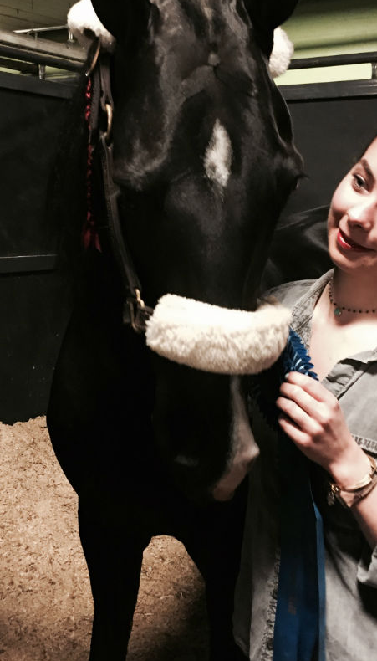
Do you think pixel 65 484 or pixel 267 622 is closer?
pixel 267 622

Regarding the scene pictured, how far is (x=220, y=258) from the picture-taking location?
2.44ft

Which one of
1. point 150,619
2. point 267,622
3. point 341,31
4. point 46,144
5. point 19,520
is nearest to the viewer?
point 267,622

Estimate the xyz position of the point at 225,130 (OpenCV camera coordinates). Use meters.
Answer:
(0.04, -0.21, 0.76)

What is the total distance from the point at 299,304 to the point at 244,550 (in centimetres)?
32

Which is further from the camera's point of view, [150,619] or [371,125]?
[371,125]

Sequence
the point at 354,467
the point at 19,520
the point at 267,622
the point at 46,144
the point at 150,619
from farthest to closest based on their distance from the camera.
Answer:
the point at 46,144, the point at 19,520, the point at 150,619, the point at 267,622, the point at 354,467

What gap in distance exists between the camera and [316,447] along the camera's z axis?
28.0 inches

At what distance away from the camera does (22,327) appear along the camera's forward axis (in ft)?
9.71

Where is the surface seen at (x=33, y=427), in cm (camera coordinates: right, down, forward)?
(-62, 39, 296)

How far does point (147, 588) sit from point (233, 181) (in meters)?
1.62

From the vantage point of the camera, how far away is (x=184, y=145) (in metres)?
0.76

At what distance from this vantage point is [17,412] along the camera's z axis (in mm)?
2991

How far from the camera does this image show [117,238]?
2.75 ft

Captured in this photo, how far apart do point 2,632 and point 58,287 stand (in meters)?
1.06

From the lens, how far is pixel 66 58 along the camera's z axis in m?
3.47

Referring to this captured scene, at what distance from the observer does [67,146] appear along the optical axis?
1047 millimetres

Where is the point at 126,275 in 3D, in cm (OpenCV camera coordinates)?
(-7, -7, 85)

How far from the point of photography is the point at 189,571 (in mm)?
2203

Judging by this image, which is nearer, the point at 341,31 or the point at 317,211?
the point at 317,211

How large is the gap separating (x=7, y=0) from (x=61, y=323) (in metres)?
6.57

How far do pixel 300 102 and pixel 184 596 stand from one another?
1877 millimetres

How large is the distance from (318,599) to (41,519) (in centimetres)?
172
